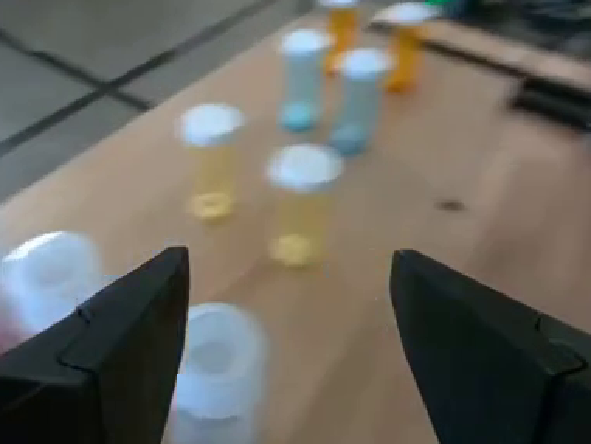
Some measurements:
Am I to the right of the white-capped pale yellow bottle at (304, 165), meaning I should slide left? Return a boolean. false
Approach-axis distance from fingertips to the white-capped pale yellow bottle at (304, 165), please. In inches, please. 4.4
